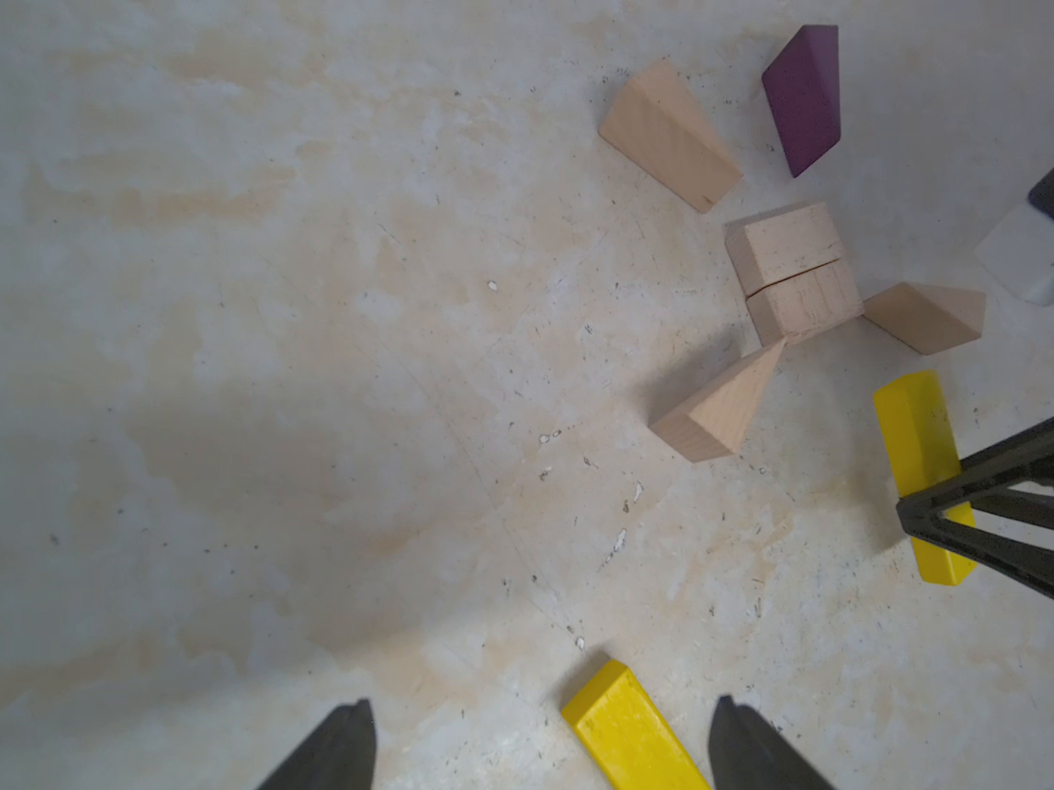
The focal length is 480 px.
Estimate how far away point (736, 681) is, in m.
0.205
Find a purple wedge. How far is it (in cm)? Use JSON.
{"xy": [802, 100], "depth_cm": 24.4}
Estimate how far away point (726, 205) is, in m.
0.239
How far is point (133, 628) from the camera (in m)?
0.144
